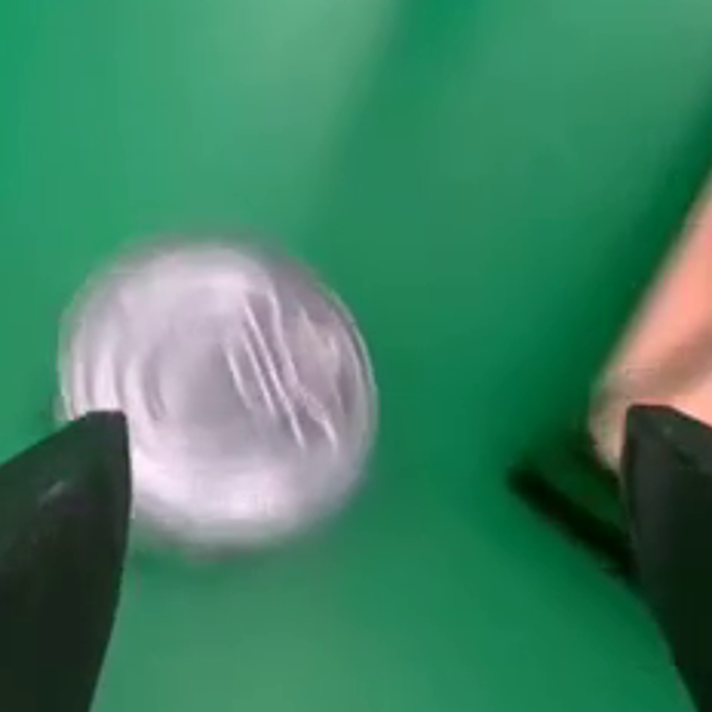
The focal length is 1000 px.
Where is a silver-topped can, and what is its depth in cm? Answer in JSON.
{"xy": [210, 332], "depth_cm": 27.2}
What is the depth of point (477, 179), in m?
0.37
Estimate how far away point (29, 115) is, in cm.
33.0
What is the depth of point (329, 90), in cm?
37.3
